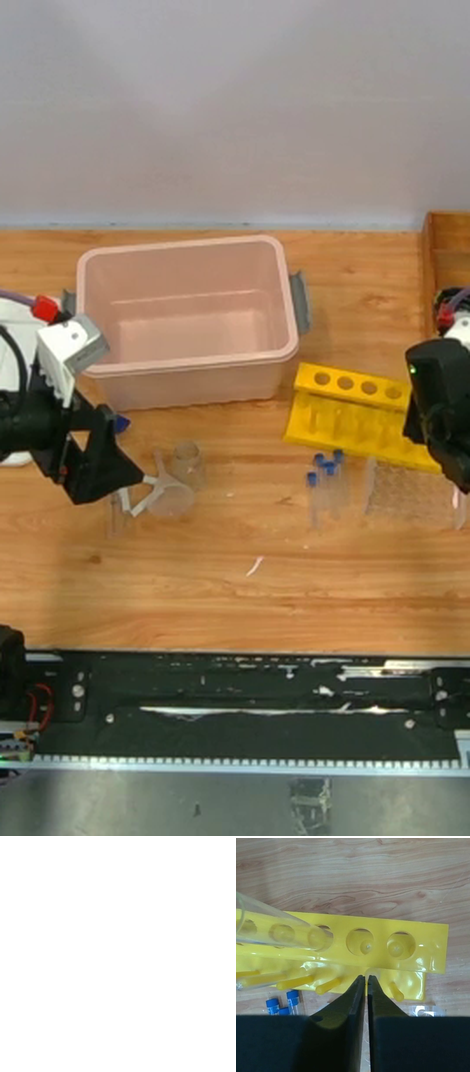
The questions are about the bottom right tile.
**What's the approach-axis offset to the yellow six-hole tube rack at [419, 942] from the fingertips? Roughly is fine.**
0.03 m.

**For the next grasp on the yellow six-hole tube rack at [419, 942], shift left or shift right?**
Pretty sure it's right.

